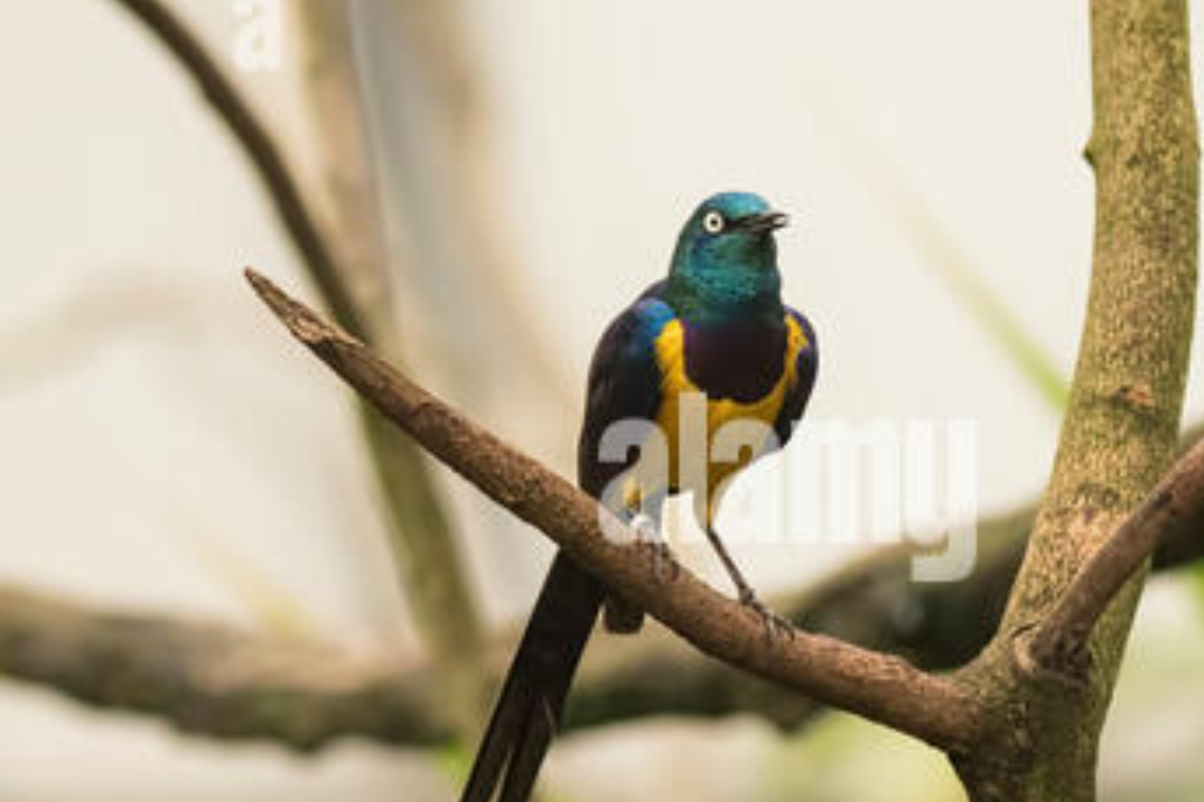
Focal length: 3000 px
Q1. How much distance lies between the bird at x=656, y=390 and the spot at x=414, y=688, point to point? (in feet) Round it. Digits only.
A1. 2

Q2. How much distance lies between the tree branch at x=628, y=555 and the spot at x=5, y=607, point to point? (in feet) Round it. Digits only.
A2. 3

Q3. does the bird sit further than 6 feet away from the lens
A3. No.

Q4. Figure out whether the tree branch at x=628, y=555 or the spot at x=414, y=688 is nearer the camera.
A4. tree branch at x=628, y=555

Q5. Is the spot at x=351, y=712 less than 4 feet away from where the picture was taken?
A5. No.

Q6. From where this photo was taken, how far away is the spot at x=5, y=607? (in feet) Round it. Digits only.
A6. 6

